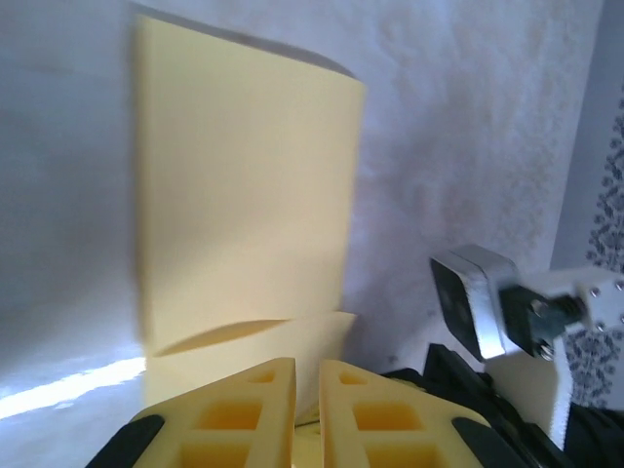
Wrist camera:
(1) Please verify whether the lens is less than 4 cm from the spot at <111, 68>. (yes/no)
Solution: no
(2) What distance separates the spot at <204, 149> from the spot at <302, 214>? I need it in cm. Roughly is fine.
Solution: 5 cm
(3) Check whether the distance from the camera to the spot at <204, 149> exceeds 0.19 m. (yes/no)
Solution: no
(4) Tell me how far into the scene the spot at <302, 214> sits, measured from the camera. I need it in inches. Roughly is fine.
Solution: 6 in
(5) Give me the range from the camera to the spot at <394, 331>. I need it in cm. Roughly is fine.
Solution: 24 cm
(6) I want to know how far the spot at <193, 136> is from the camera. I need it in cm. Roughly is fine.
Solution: 12 cm
